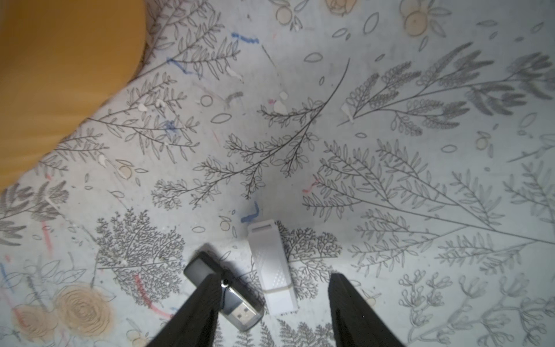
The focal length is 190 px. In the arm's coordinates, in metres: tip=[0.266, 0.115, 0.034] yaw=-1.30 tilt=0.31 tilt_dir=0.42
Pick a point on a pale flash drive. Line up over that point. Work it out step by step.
Pale flash drive: at (274, 257)
Where the gripper would land: (277, 265)
Error right in the picture ≈ -0.002 m
Error up in the picture ≈ 0.006 m
Picture right, in the arm's axes = (cos(yaw), sin(yaw)) = (cos(-1.30), sin(-1.30)) = (0.267, -0.964)
Picture up, in the arm's axes = (-sin(yaw), cos(yaw)) = (0.964, 0.267)
Move = error right · picture right + error up · picture up = -0.002 · (0.267, -0.964) + 0.006 · (0.964, 0.267) = (0.005, 0.004) m
New position = tip + move = (0.266, 0.115) + (0.005, 0.004) = (0.271, 0.119) m
Length of the move = √(0.005² + 0.004²) = 0.006 m
Lined up before moving (within 0.02 m)? 0.006 < 0.02, so yes
